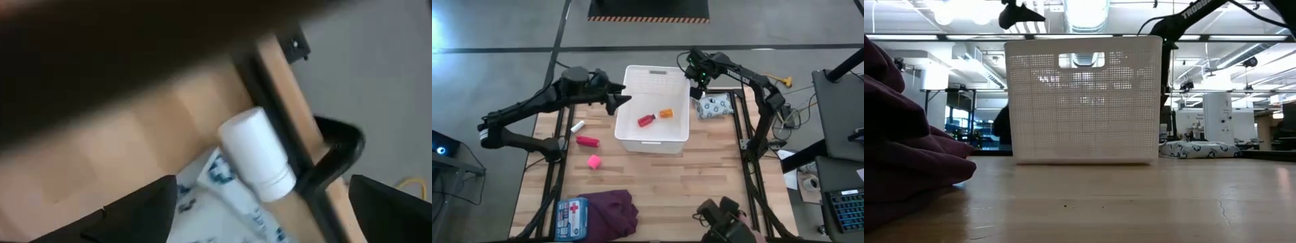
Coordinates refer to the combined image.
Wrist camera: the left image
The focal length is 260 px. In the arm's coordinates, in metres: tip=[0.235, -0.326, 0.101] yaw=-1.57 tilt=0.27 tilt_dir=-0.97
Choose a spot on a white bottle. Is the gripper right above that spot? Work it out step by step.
White bottle: at (255, 153)
Spot straight below the gripper: (237, 150)
Offset right in the picture ≈ 0.011 m
Offset up in the picture ≈ -0.001 m
Picture right, in the arm's axes = (cos(yaw), sin(yaw)) = (cos(-1.57), sin(-1.57)) = (0.001, -1.000)
Picture up, in the arm's axes = (-sin(yaw), cos(yaw)) = (1.000, 0.001)
Move = offset right × picture right + offset up × picture up = 0.011 × (0.001, -1.000) + (-0.001) × (1.000, 0.001) = (-0.001, -0.011) m
Goal = tip + move = (0.235, -0.326) + (-0.001, -0.011) = (0.234, -0.337) m
Length of the move = √((-0.001)² + (-0.011)²) = 0.011 m
Lined up (within 0.02 m)? 0.011 < 0.02, so yes
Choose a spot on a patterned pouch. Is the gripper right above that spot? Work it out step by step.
Patterned pouch: at (230, 240)
Spot straight below the gripper: (237, 150)
Offset right in the picture ≈ -0.007 m
Offset up in the picture ≈ -0.062 m
Picture right, in the arm's axes = (cos(yaw), sin(yaw)) = (cos(-1.57), sin(-1.57)) = (0.001, -1.000)
Picture up, in the arm's axes = (-sin(yaw), cos(yaw)) = (1.000, 0.001)
Move = offset right × picture right + offset up × picture up = -0.007 × (0.001, -1.000) + (-0.062) × (1.000, 0.001) = (-0.062, 0.007) m
Goal = tip + move = (0.235, -0.326) + (-0.062, 0.007) = (0.173, -0.319) m
Length of the move = √((-0.062)² + 0.007²) = 0.062 m
Lined up (within 0.02 m)? 0.062 ≥ 0.02, so no
